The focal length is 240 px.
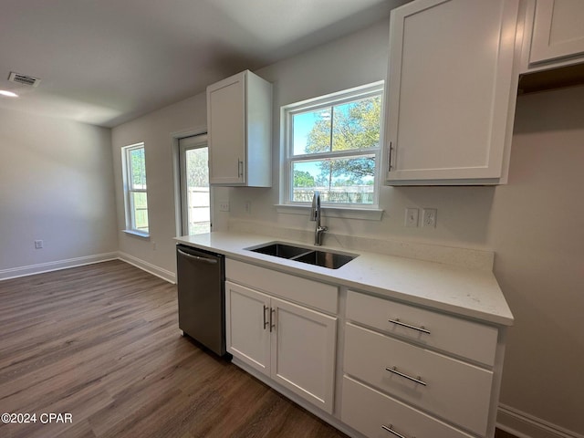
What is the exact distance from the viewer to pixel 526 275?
1.29m

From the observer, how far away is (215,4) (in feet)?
4.77

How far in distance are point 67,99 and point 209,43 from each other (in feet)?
7.82

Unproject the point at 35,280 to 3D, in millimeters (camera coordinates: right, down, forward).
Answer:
(-3692, 885, 3479)

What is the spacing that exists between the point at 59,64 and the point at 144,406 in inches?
111

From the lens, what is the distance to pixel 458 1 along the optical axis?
3.68ft

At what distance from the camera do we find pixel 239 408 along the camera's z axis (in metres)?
1.50

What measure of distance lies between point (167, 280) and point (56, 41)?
9.19 feet

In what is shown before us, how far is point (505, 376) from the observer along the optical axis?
1.39m

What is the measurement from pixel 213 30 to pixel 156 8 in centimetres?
35

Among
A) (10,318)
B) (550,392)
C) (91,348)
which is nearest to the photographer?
(550,392)

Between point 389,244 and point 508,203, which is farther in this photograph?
point 389,244

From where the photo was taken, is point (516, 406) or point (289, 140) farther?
point (289, 140)

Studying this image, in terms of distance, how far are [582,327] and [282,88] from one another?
2439 mm

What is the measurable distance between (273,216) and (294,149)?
645 mm

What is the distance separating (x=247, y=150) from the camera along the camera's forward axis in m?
2.00

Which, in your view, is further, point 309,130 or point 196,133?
point 196,133

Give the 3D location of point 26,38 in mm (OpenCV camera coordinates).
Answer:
(-1932, -1313, 1764)

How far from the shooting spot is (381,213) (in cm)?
166

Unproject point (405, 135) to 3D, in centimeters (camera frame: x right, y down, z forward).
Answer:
(61, -45, 130)

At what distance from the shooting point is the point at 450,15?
1146 millimetres

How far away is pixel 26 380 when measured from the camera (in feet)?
5.54

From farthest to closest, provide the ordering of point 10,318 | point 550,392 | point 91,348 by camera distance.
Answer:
1. point 10,318
2. point 91,348
3. point 550,392
